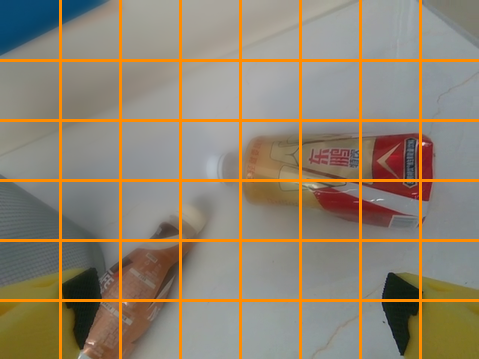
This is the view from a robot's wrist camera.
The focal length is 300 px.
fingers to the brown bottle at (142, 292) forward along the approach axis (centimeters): 10.1
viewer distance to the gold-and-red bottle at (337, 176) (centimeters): 21.4
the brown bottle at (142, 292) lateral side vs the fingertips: left
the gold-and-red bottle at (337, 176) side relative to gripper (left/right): right
